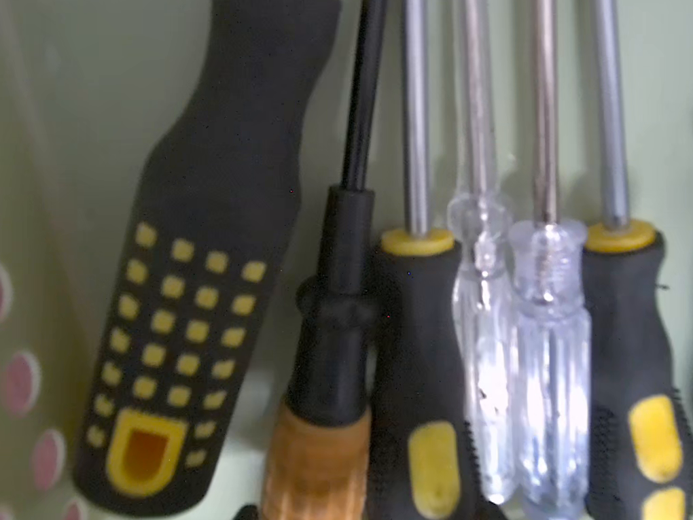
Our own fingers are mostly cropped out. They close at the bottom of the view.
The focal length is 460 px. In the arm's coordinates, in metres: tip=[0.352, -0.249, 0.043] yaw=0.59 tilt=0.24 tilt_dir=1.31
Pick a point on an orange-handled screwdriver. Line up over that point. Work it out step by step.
Orange-handled screwdriver: at (308, 516)
Where the gripper would land: (374, 508)
Offset right in the picture: about -0.014 m
Offset up in the picture: about 0.002 m
Picture right, in the arm's axes = (cos(yaw), sin(yaw)) = (cos(0.59), sin(0.59)) = (0.831, 0.556)
Picture up, in the arm's axes = (-sin(yaw), cos(yaw)) = (-0.556, 0.831)
Move = offset right * picture right + offset up * picture up = -0.014 * (0.831, 0.556) + 0.002 * (-0.556, 0.831) = (-0.013, -0.006) m
New position = tip + move = (0.352, -0.249) + (-0.013, -0.006) = (0.339, -0.255) m
Distance to move = sqrt((-0.013)^2 + (-0.006)^2) = 0.014 m
Lined up to begin with (within 0.02 m)? 0.014 < 0.02, so yes
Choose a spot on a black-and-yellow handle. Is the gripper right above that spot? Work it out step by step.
Black-and-yellow handle: at (425, 475)
Where the gripper would land: (374, 508)
Offset right in the picture: about 0.010 m
Offset up in the picture: about 0.008 m
Picture right, in the arm's axes = (cos(yaw), sin(yaw)) = (cos(0.59), sin(0.59)) = (0.831, 0.556)
Picture up, in the arm's axes = (-sin(yaw), cos(yaw)) = (-0.556, 0.831)
Move = offset right * picture right + offset up * picture up = 0.010 * (0.831, 0.556) + 0.008 * (-0.556, 0.831) = (0.004, 0.012) m
New position = tip + move = (0.352, -0.249) + (0.004, 0.012) = (0.356, -0.237) m
Distance to move = sqrt(0.004^2 + 0.012^2) = 0.013 m
Lined up (within 0.02 m)? 0.013 < 0.02, so yes
